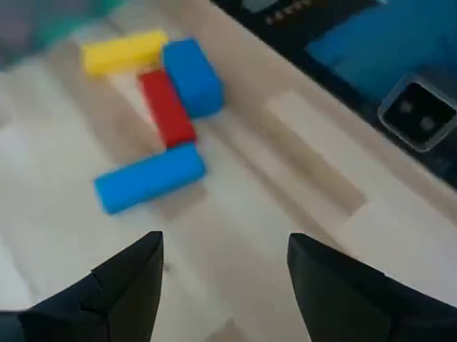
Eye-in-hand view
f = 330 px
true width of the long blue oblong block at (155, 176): 2.7 cm
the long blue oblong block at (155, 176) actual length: 7.5 cm
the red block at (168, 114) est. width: 2.4 cm
